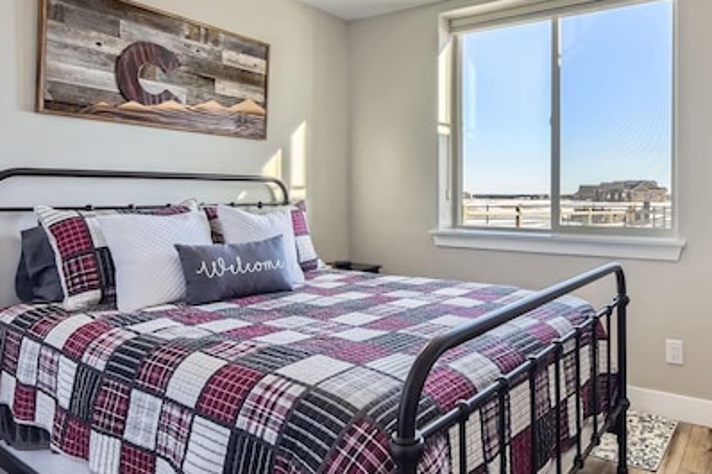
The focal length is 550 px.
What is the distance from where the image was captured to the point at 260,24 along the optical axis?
345cm

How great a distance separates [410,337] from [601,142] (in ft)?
6.44

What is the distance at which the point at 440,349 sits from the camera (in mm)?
1158

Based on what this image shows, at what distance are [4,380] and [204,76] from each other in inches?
67.3

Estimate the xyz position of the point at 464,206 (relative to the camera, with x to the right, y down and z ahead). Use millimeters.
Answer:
(756, -213, 3736)

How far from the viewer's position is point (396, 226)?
392cm

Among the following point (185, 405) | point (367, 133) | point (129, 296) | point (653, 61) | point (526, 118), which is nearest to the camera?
point (185, 405)

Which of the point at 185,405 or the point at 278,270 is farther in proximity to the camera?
the point at 278,270

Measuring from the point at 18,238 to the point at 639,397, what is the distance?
306cm

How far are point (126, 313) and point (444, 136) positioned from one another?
90.3 inches

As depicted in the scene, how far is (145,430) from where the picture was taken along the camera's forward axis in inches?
65.4

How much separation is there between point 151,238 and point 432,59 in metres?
2.16

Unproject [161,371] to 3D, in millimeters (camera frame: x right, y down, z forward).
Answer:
(-520, 361, 1672)

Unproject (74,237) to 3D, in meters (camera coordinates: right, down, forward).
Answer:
(-1.09, -0.01, 2.39)

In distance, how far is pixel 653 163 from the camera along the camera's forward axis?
283 centimetres

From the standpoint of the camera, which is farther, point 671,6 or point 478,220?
point 478,220

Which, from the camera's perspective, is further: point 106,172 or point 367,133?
point 367,133

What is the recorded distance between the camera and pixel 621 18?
9.47ft

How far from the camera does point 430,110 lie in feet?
12.0

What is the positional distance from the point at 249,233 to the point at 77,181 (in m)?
0.80

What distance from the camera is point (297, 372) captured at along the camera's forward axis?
1446mm

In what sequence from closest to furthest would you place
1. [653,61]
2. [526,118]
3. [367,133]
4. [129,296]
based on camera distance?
[129,296]
[653,61]
[526,118]
[367,133]

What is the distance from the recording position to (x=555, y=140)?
3214 millimetres
